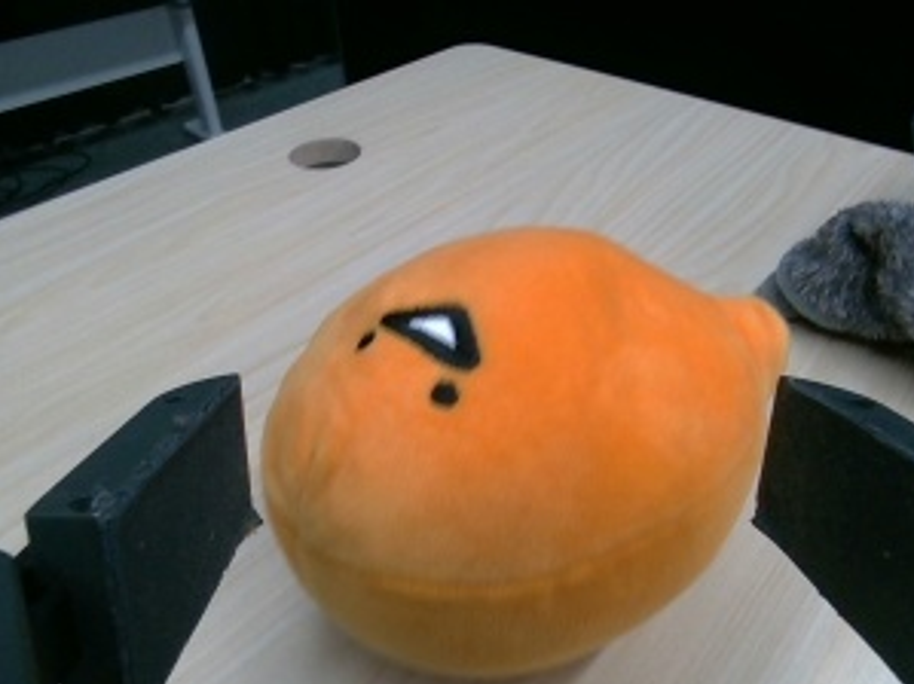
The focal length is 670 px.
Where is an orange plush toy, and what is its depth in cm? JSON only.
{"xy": [515, 435], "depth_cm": 13.7}
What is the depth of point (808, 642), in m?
0.201
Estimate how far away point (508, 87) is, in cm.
54.0
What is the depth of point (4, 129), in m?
1.951
